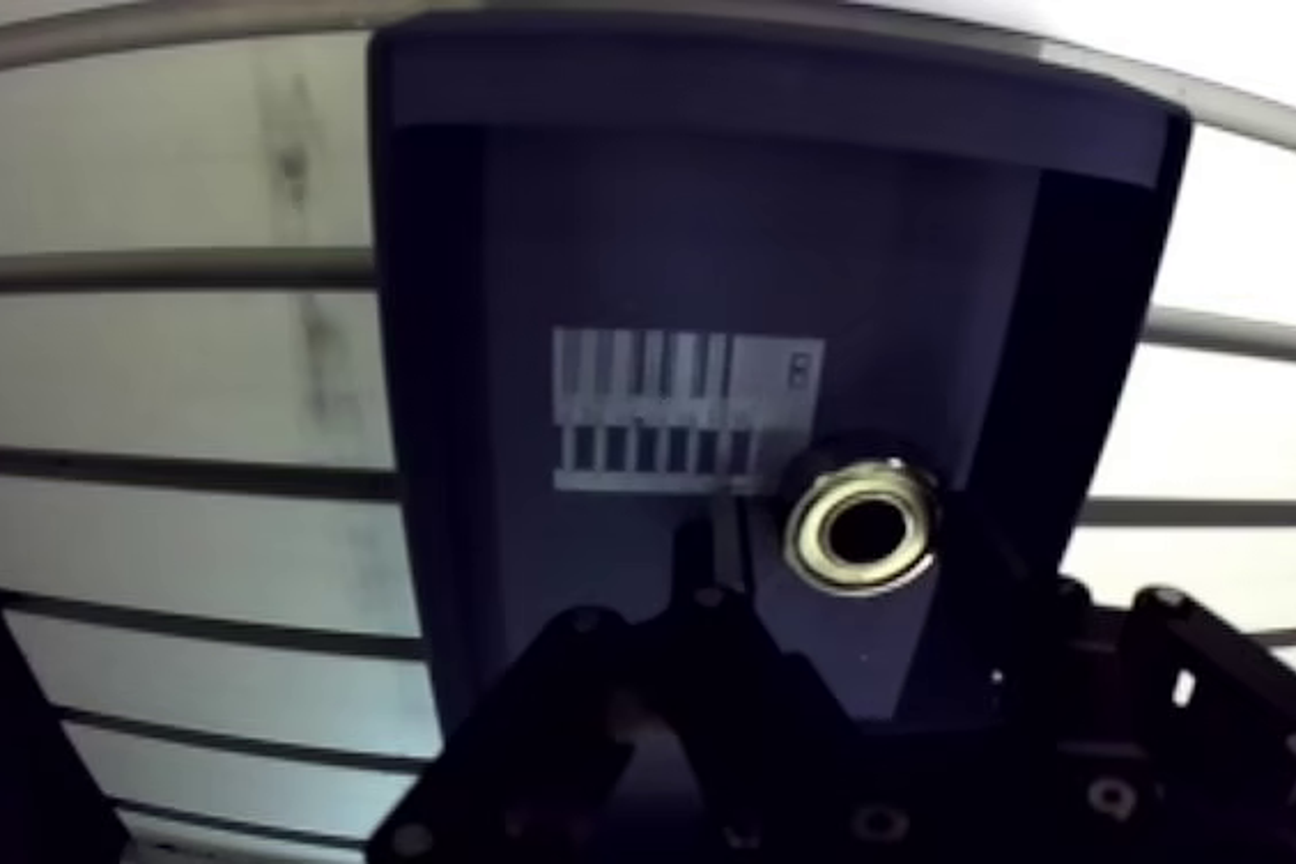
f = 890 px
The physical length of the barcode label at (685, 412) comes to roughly 5.0 cm.
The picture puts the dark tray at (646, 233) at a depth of 15.0 cm.
